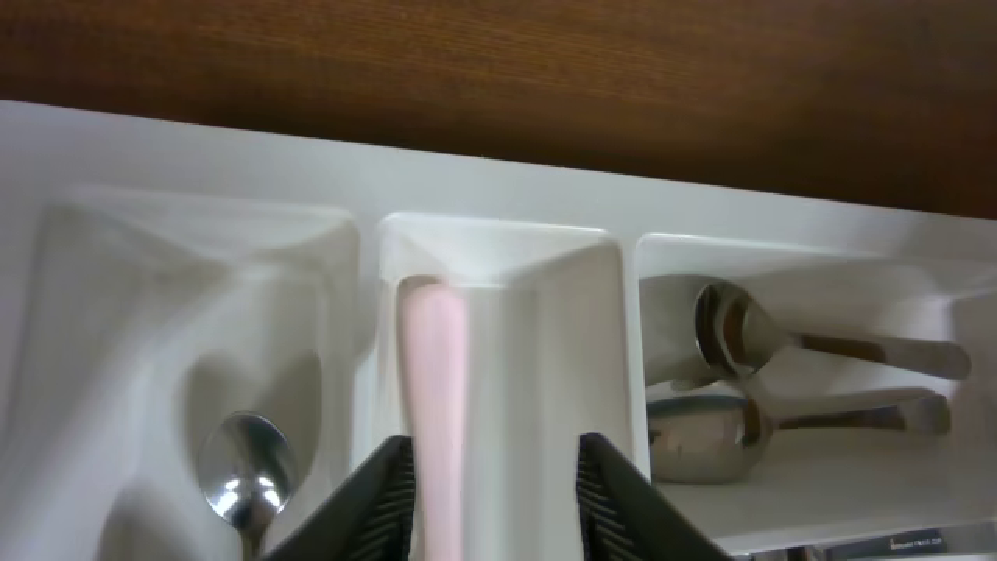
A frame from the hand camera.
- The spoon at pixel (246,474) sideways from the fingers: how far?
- The horizontal offset in the image from the tool tip to the spoon at pixel (246,474) is 7.3 centimeters to the left.
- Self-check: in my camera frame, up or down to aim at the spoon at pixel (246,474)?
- Seen from the hand camera, aiming at the spoon at pixel (246,474) calls for a shift down.
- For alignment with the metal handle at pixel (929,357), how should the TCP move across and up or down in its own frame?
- The in-plane displacement from the gripper axis to the metal handle at pixel (929,357) amounts to 22.0 centimeters to the right and 7.5 centimeters down.
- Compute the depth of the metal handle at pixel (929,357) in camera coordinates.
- The camera is separated from the metal handle at pixel (929,357) by 25.6 centimeters.
